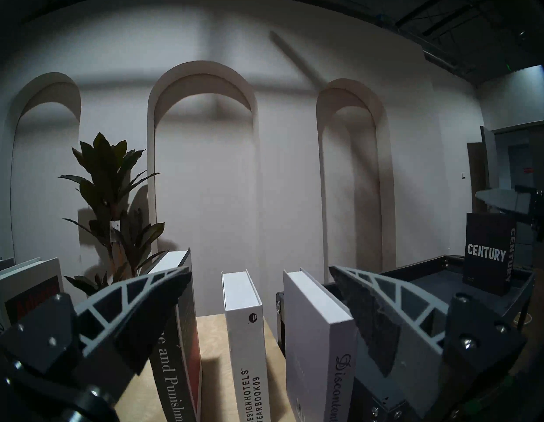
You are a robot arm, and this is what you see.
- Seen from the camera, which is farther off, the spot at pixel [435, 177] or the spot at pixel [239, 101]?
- The spot at pixel [435, 177]
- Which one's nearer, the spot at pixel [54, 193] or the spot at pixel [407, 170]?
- The spot at pixel [54, 193]
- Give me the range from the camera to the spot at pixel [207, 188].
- 1.66 m
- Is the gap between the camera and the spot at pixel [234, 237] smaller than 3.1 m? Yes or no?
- Yes
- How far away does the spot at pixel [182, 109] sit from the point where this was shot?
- 1.59 m
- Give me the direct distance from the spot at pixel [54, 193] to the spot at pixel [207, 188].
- 1.20 m
